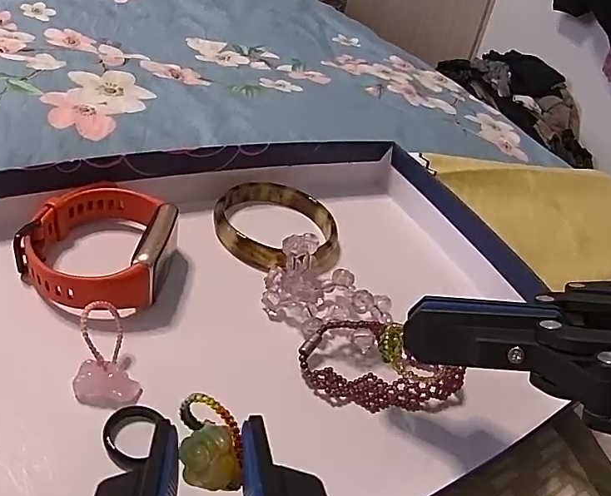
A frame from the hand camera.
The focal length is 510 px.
est. distance the spot at [543, 239] to the bed located at [2, 42] (cm) = 60.3
closer one (the bed located at [2, 42], the spot at [80, 457]) = spot at [80, 457]
Euclidean distance the spot at [595, 201] to the spot at [458, 200] (cm) = 26.8
the spot at [543, 239] distance from viewpoint (cm) = 34.9
sensor-to-spot at [302, 255] distance (cm) = 22.6
the spot at [2, 151]–the spot at [434, 355] distance (cm) = 36.8
